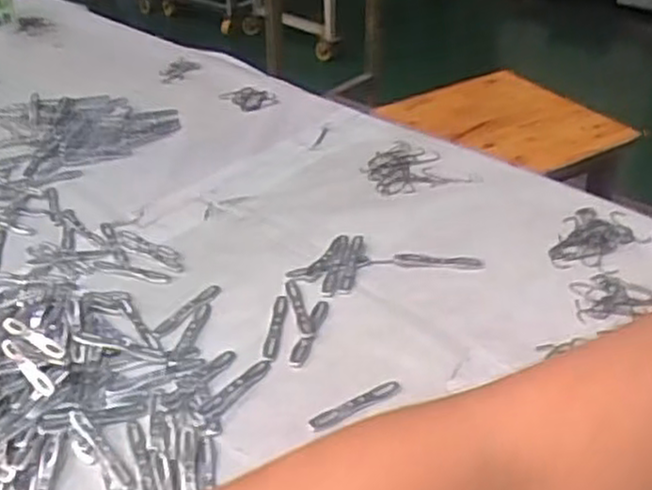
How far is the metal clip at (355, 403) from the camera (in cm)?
47.9
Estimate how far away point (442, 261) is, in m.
0.592
